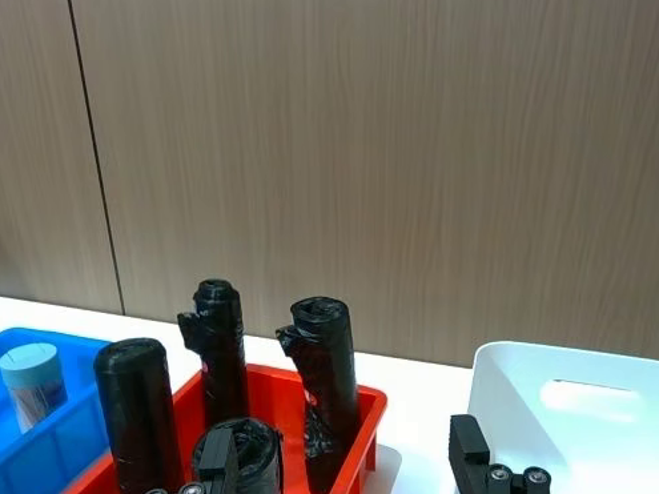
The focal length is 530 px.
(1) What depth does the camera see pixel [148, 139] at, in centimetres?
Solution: That's 66.0 centimetres.
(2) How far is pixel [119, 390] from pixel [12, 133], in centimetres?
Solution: 54.9 centimetres or so.
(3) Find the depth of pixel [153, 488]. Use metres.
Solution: It's 0.350 metres away.
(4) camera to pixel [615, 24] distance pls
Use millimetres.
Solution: Estimated at 474 millimetres.
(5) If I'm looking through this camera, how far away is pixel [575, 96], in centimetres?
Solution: Its depth is about 50.1 centimetres.
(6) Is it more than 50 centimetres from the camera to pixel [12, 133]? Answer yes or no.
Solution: yes
